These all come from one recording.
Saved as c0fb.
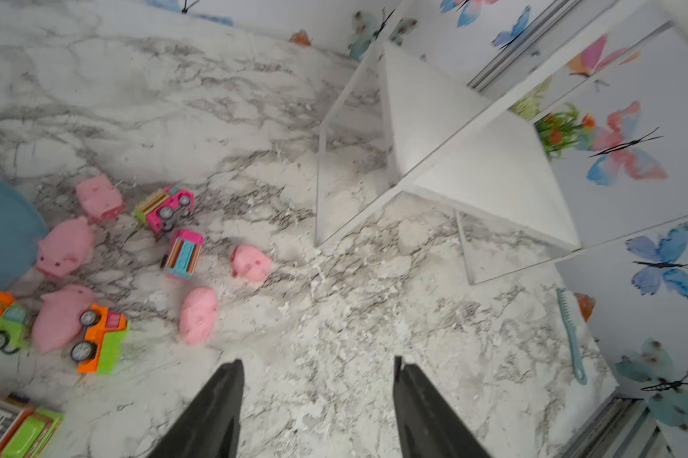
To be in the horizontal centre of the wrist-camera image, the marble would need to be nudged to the right.
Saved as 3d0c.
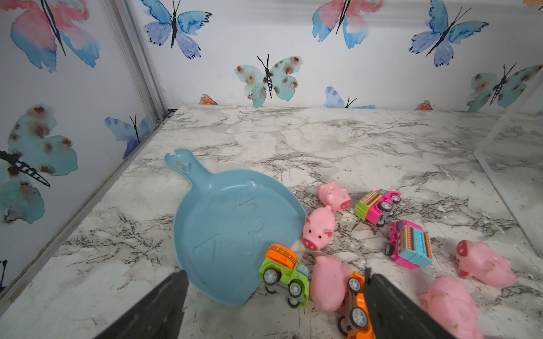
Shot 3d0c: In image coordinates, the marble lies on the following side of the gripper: right.
